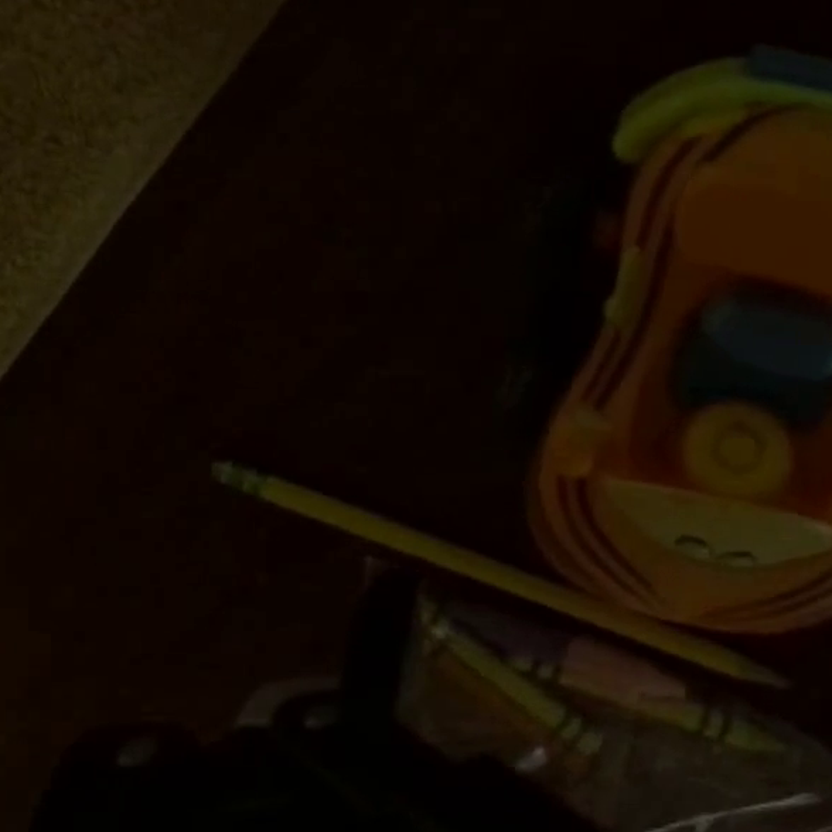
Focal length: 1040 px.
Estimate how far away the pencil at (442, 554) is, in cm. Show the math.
Real span ~ 17.0 cm
Opposite edges: (212, 467), (785, 684)
Span in pixels = sqrt((785 - 212)**2 + (684 - 467)**2) = 613 px
Distance = focal length * real span / span in pixels = 1040 * 17.0 / 613 = 28.8 cm
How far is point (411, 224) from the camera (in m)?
0.24
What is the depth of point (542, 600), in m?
0.28
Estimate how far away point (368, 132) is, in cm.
23.0
